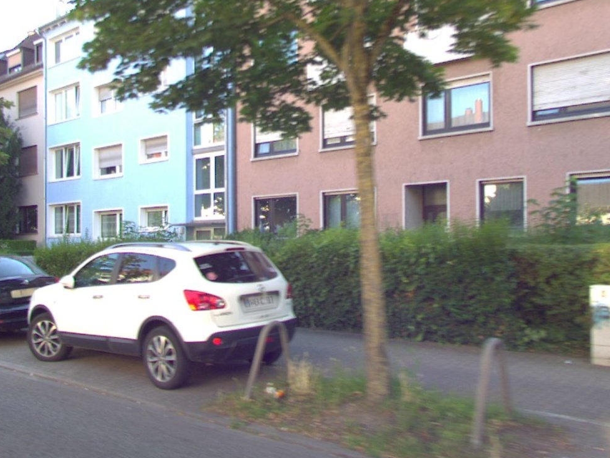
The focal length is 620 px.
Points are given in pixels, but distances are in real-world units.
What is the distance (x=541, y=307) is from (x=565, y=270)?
1.07m

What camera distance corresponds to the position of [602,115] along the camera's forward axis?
15.0 m

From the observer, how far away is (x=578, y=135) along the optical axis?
15370 mm

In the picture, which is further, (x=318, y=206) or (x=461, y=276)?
(x=318, y=206)

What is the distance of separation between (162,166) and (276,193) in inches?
236

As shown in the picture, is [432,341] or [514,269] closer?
[514,269]

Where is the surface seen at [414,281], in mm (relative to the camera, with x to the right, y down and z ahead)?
(1627, 769, 9416)

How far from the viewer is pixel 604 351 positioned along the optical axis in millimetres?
8400

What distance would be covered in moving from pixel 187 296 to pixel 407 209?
40.7ft

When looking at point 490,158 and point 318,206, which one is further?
point 318,206

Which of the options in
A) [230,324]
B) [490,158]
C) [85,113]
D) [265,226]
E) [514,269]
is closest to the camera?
[230,324]

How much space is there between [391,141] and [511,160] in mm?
3568

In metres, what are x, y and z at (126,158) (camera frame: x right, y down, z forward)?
(-7.62, -2.91, 26.09)

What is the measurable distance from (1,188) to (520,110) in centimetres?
2497

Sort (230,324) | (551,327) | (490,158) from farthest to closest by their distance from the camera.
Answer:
(490,158) → (551,327) → (230,324)

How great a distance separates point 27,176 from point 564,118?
1045 inches

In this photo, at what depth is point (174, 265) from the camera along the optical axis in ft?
22.6

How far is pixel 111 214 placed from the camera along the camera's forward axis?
2666 centimetres

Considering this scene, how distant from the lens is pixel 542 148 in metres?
15.9

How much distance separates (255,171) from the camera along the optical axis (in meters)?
21.7

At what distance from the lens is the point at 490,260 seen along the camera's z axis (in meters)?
8.81

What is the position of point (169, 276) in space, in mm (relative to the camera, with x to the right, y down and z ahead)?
(-1508, 516, 6809)

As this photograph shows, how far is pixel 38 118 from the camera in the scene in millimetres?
31010
